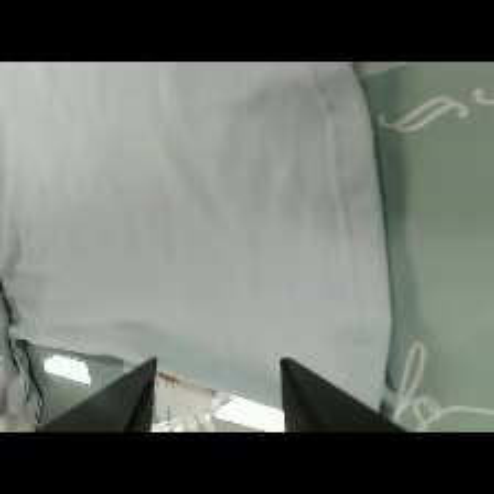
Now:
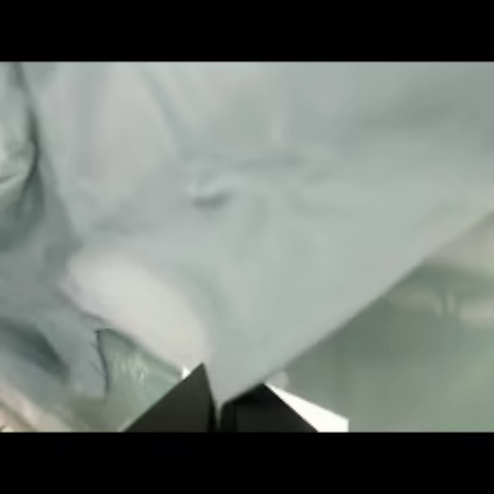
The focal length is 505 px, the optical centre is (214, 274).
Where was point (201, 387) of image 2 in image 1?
on the gripper
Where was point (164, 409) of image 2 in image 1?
on the gripper
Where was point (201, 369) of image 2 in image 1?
on the gripper
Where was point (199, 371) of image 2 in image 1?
on the gripper
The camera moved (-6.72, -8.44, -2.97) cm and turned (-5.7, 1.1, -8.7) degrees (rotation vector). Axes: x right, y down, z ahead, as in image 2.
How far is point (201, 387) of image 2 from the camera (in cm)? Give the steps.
In image 1: it moves with the camera, so can't triangulate
Depth by eye ~ 16.2 cm
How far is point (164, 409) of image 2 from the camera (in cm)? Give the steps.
In image 1: it moves with the camera, so can't triangulate
Depth by eye ~ 14.4 cm
